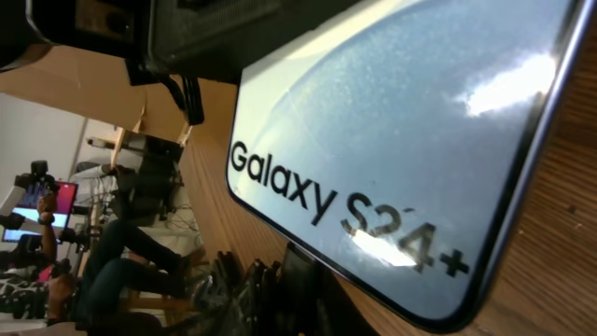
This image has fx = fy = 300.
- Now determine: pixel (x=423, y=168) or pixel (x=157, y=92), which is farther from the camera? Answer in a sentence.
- It's pixel (x=157, y=92).
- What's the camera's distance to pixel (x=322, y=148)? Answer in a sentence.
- The depth is 2.6 inches.
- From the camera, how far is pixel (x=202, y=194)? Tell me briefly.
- 22.5 inches, roughly.
